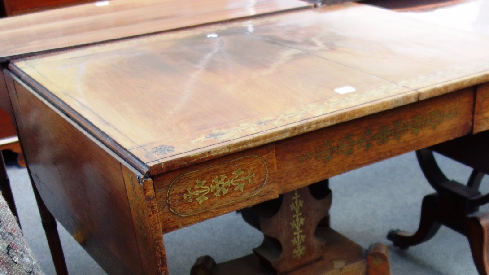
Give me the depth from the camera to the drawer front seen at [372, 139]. 184 centimetres.
